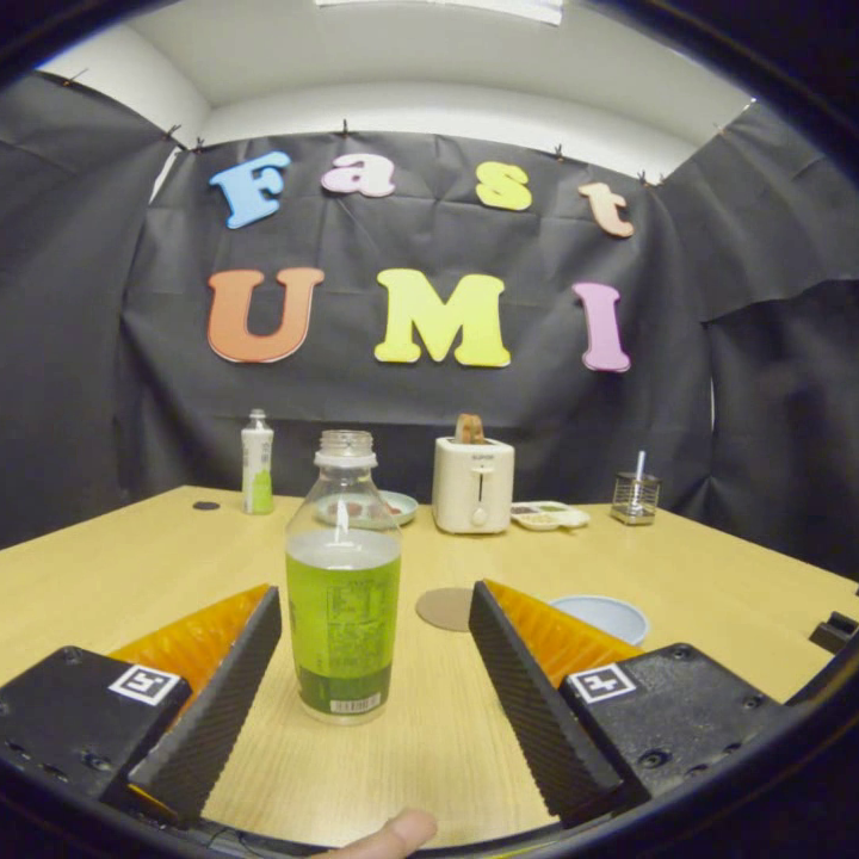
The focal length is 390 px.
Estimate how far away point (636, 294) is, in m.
0.875
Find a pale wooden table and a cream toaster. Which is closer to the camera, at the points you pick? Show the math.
Pale wooden table: pixel (106, 573), depth: about 33.2 cm
Cream toaster: pixel (473, 483), depth: about 59.5 cm
Compare the depths: 33.2 < 59.5
Closer: pale wooden table
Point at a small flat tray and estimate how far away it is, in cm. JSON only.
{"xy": [549, 515], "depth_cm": 65.6}
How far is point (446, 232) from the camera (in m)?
0.906
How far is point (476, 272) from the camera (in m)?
0.905
